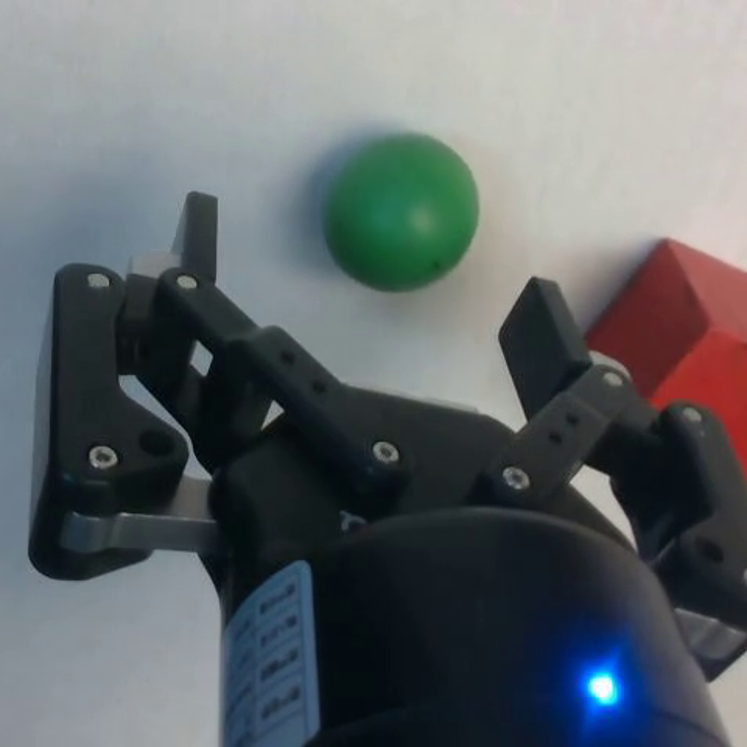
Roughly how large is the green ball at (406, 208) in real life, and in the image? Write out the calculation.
Actual size ~ 4.3 cm
Opposite edges: (345, 270), (458, 157)
Size in the image = sqrt((458 - 345)**2 + (270 - 157)**2) = 160 px
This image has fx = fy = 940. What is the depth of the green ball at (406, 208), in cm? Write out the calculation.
Depth = focal length * actual size / size in the image = 940 * 4.3 / 160 = 25.3 cm
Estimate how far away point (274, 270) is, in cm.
30.9
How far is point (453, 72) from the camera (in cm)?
26.6
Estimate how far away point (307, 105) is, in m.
0.275
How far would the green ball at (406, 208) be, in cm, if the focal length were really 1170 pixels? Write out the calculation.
Depth = focal length * actual size / size in the image = 1170 * 4.3 / 160 = 31.4 cm
